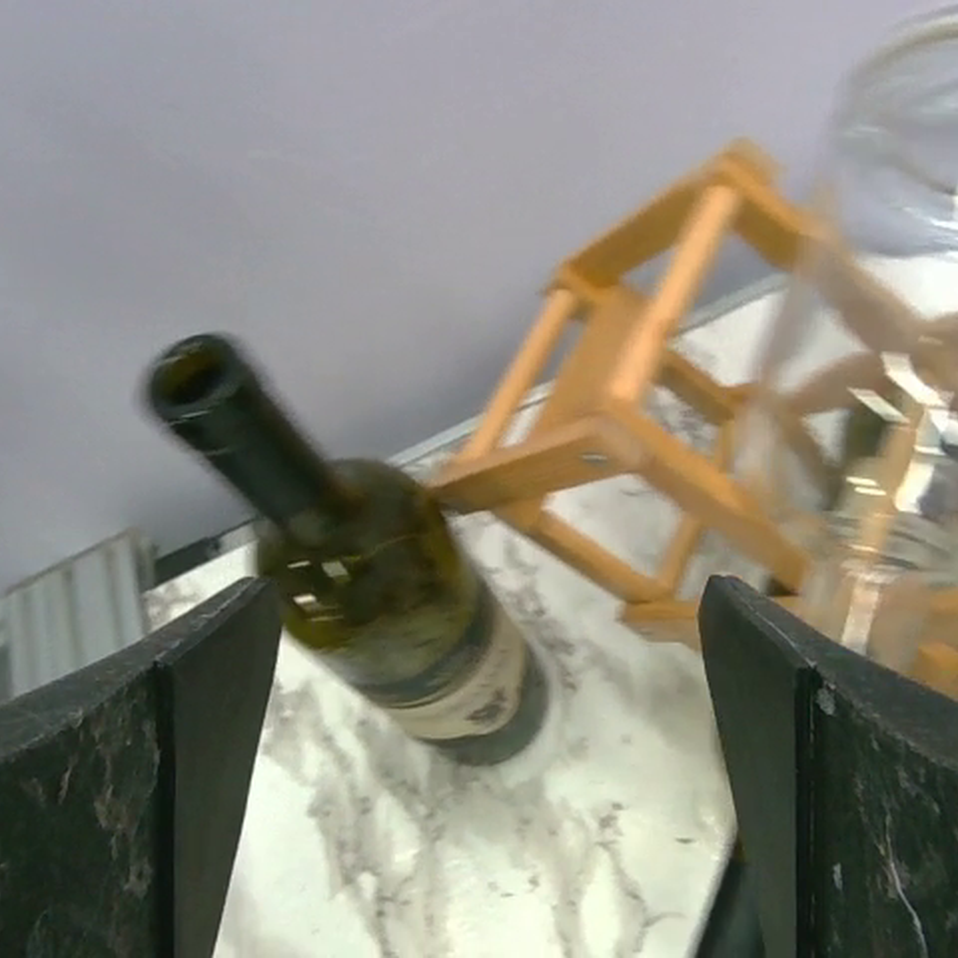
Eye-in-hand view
**Question:** Checking alignment with the bottle located at (392, 609): does the arm go left or right?
[A] right
[B] left
**Answer:** B

**Question:** How much farther forward along the gripper's pointing direction is the bottle located at (392, 609) than the fingertips?
[A] 5 in
[B] 3 in
[C] 7 in
**Answer:** B

**Question:** Along the approach vector, what's the offset from the TCP to the white label located at (474, 707)?
[A] 3 in
[B] 29 in
[C] 14 in
[D] 7 in
**Answer:** A

**Question:** Checking alignment with the white label located at (474, 707): does the arm go left or right?
[A] right
[B] left
**Answer:** B

